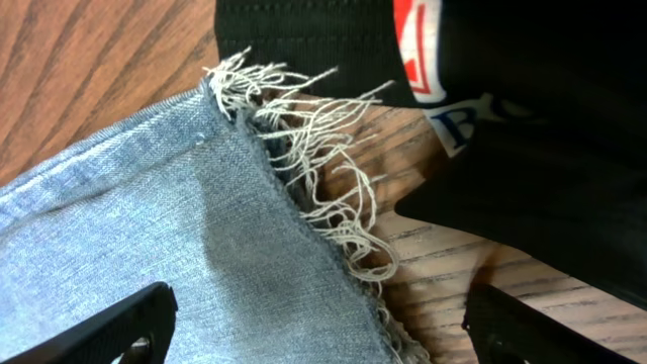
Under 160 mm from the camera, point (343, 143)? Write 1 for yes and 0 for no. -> 1
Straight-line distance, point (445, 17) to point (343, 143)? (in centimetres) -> 3.7 cm
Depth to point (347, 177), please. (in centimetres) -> 9.1 cm
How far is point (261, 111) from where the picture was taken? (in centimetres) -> 8.8 cm
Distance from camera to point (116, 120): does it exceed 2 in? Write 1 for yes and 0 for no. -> 1
